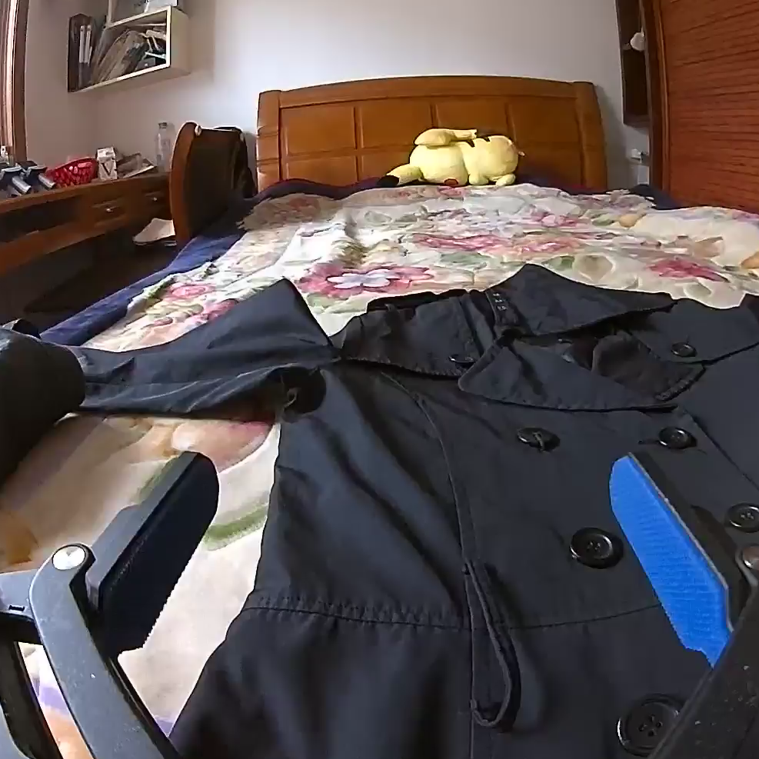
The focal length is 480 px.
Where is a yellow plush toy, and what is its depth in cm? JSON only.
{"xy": [461, 158], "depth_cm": 154.5}
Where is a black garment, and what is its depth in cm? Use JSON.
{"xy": [426, 634], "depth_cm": 15.3}
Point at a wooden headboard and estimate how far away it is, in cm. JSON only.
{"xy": [337, 134], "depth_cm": 171.5}
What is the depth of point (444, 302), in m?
0.506
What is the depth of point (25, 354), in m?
0.283
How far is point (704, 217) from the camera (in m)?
0.866
